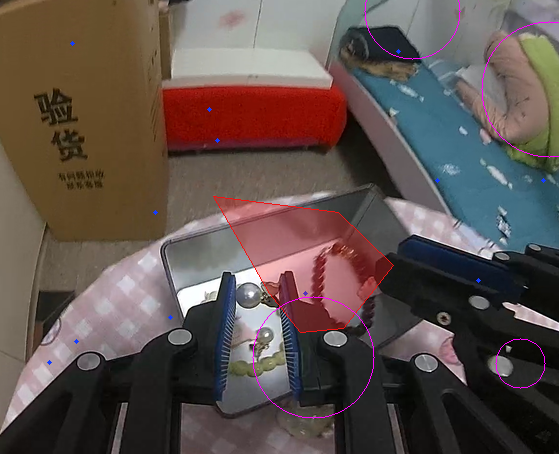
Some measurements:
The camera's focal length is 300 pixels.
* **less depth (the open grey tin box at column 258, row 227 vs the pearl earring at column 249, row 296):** The pearl earring.
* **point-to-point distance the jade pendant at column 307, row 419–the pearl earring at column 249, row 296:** 0.10 meters.
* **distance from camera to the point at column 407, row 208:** 0.29 meters.
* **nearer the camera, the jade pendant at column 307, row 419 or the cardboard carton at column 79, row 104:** The jade pendant.
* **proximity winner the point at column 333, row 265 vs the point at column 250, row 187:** The point at column 333, row 265.
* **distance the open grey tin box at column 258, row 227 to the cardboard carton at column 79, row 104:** 0.65 meters.
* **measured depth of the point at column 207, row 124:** 1.11 meters.
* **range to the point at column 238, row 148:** 1.35 meters.
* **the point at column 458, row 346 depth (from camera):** 0.07 meters.
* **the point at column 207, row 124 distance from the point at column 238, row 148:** 0.26 meters.
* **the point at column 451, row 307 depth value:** 0.09 meters.
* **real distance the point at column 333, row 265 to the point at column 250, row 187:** 1.03 meters.
